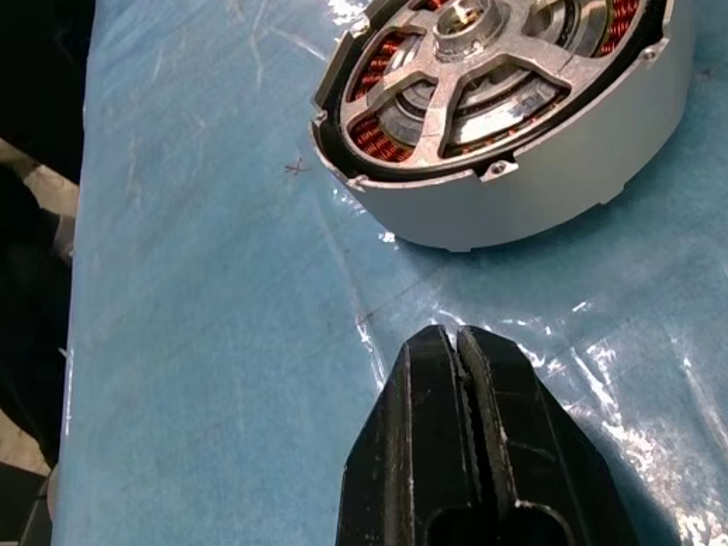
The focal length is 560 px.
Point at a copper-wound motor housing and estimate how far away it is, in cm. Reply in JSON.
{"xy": [502, 87], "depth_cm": 12.3}
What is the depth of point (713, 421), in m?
0.10
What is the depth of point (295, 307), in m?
0.16
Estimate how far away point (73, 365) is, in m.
0.22
